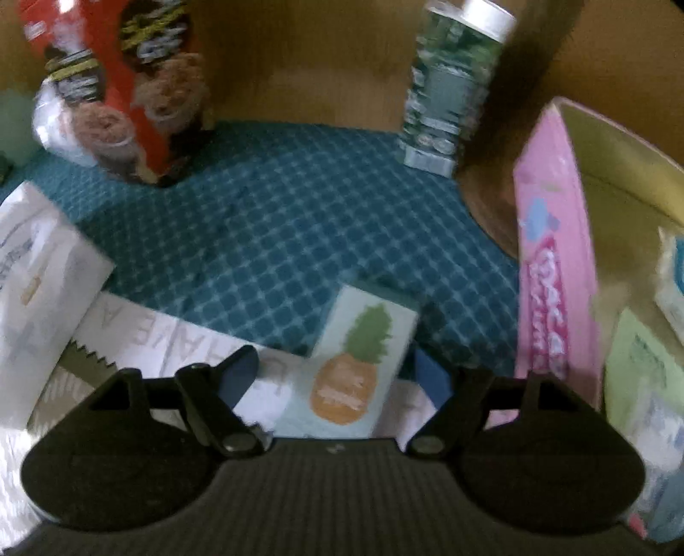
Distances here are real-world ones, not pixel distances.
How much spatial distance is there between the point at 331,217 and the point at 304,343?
0.074 meters

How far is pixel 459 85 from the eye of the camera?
0.479ft

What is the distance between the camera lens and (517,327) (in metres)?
0.149

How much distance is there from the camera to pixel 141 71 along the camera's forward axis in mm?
129

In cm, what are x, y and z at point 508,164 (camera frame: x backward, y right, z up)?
(-19.9, 12.8, 8.1)

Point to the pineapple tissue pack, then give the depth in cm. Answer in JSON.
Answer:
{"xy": [355, 364], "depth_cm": 13.1}

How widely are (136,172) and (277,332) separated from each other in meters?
0.149

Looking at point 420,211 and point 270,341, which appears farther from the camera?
point 420,211

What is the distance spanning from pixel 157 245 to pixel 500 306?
0.198 metres

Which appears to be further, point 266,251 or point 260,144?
point 260,144

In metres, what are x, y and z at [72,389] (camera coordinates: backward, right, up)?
(-0.128, -0.150, -0.066)

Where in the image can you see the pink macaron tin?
(552, 273)

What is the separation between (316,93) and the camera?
0.230 meters

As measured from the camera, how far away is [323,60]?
8.03 inches

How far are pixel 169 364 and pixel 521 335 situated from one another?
0.178 m

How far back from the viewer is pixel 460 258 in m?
0.169

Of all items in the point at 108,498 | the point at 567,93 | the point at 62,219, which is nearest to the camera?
the point at 108,498

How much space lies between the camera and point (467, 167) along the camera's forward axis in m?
0.199

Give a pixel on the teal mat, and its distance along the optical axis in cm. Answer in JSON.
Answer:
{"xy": [274, 213], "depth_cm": 18.1}

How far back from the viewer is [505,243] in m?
0.173

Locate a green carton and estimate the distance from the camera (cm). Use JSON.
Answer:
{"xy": [453, 81], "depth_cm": 14.5}
